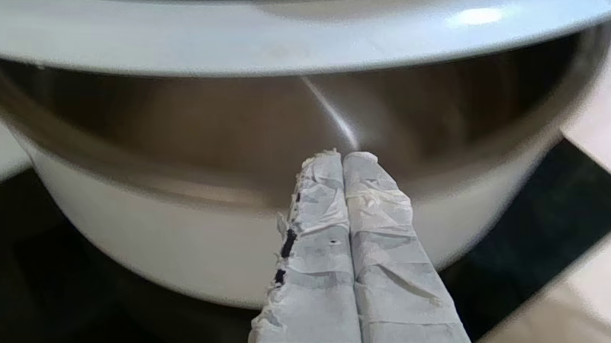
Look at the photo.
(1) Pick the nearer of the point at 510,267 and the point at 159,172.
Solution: The point at 159,172
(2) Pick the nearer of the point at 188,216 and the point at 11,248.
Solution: The point at 188,216
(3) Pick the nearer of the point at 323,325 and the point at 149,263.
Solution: The point at 323,325
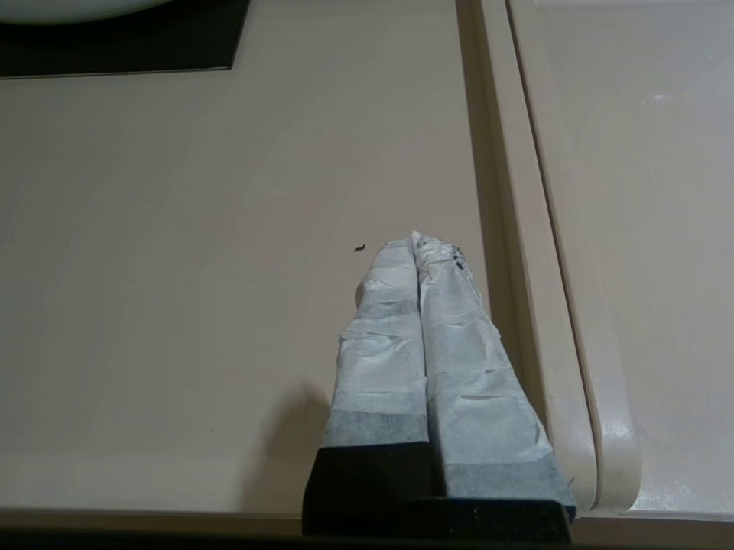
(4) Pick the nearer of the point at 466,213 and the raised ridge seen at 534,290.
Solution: The raised ridge seen at 534,290
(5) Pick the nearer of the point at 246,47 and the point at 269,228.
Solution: The point at 269,228
